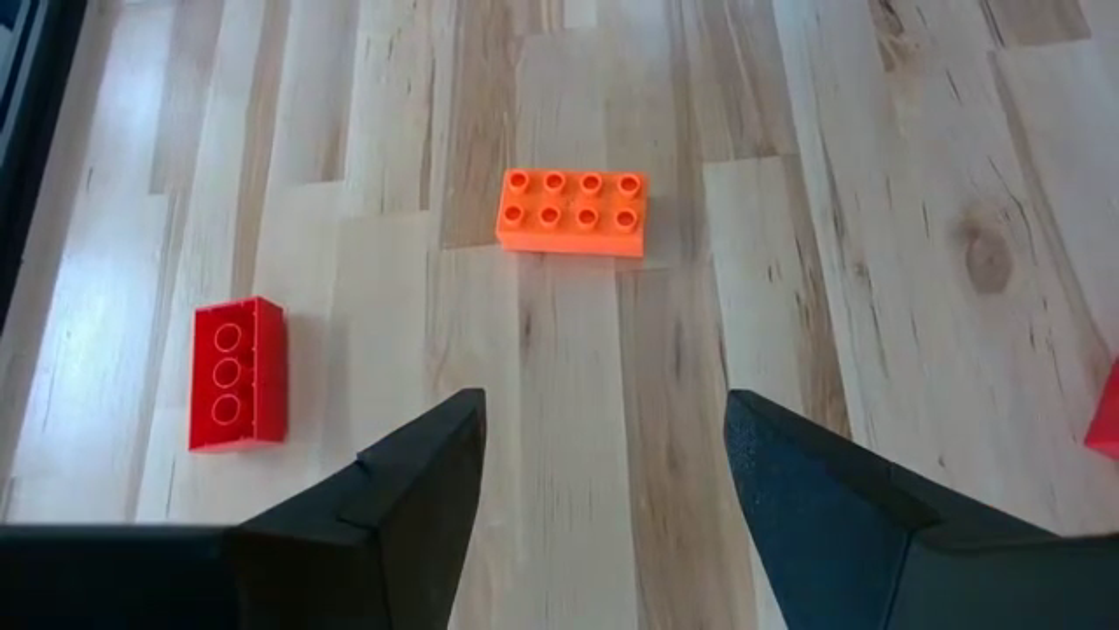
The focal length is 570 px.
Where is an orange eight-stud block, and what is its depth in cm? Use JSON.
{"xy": [572, 212], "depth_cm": 24.3}
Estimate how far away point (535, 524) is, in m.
0.229
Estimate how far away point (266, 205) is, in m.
0.292
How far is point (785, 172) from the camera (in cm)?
25.6
